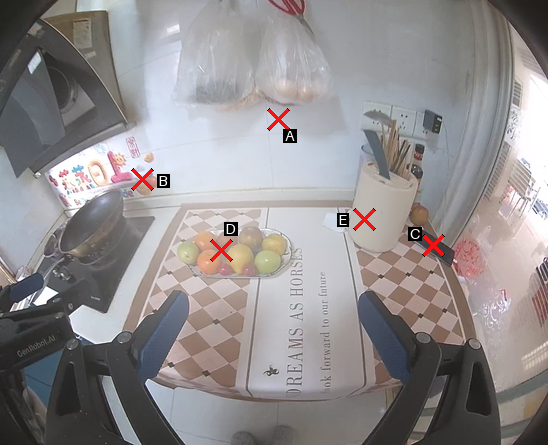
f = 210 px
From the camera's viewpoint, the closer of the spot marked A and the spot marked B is the spot marked A.
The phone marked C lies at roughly 49.9 cm from the camera.
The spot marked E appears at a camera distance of 48.3 cm.
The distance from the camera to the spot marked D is 55.3 cm.
